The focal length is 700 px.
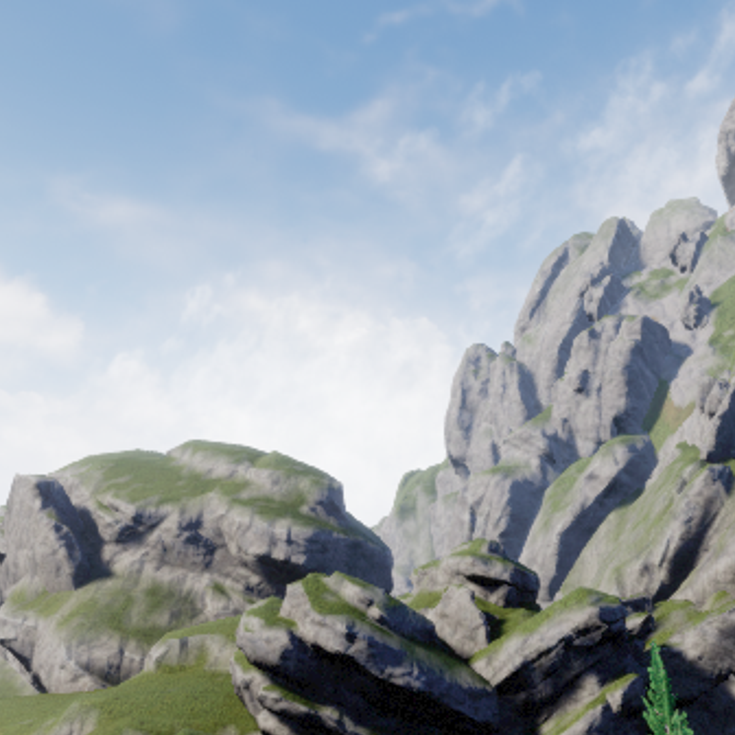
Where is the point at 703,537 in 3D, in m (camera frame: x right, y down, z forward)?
(33.94, 16.59, 70.41)

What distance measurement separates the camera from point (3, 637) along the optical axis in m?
78.0

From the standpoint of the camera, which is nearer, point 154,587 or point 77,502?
point 154,587

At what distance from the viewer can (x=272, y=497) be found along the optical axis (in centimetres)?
8233

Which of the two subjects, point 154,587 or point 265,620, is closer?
point 265,620

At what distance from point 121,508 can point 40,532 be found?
7.75 metres

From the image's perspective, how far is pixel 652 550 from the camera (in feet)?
228

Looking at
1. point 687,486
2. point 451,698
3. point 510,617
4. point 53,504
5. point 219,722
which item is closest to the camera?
point 451,698

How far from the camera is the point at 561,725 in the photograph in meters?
51.3

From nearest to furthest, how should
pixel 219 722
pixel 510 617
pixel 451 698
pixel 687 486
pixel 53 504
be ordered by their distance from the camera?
pixel 451 698 → pixel 219 722 → pixel 510 617 → pixel 687 486 → pixel 53 504

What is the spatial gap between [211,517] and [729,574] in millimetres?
51269

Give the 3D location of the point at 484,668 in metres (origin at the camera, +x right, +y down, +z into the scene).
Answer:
(8.92, 21.31, 54.46)

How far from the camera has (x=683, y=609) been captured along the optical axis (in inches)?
2391

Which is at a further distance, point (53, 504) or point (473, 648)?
point (53, 504)

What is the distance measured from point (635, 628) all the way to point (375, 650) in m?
23.5

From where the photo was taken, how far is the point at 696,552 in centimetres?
6979

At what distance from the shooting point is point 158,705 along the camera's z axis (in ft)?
187

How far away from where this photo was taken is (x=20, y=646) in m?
77.1

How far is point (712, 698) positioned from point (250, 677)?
114 feet

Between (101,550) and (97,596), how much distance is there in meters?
6.06

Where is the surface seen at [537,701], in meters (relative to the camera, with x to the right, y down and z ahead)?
(12.34, 22.97, 52.75)

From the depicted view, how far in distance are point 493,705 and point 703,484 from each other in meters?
35.0

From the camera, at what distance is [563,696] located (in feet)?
173
